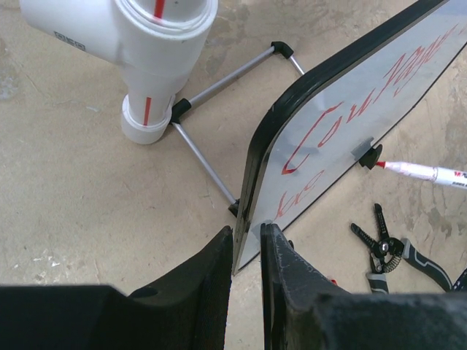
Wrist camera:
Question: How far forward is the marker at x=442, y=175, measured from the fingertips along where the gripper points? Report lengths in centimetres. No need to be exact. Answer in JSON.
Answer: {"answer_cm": 4}

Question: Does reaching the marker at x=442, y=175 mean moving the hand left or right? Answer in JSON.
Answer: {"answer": "right"}

